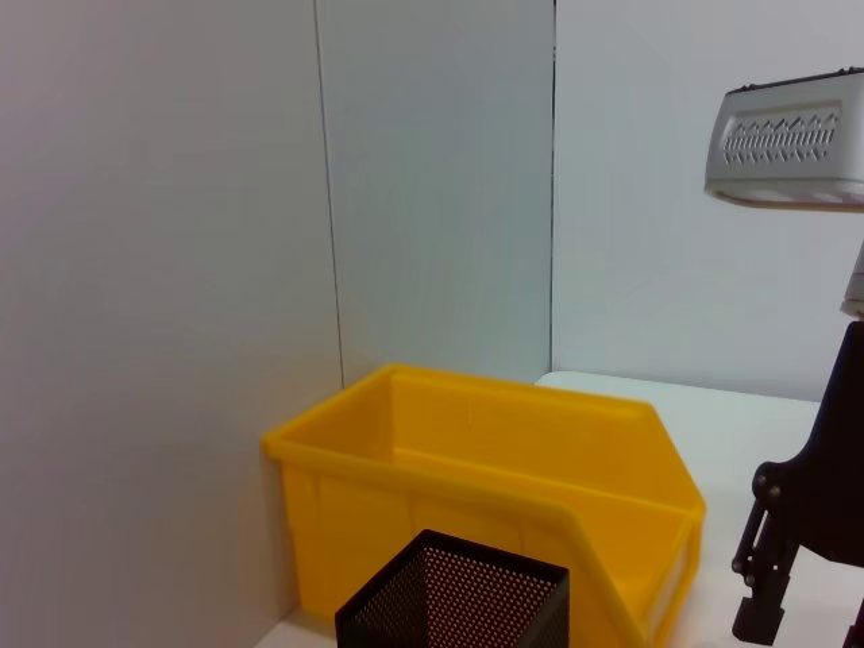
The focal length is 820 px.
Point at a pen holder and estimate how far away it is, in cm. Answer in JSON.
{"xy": [452, 600], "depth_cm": 38.0}
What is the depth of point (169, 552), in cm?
40.7
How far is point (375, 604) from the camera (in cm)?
34.6
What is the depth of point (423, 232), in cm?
60.8
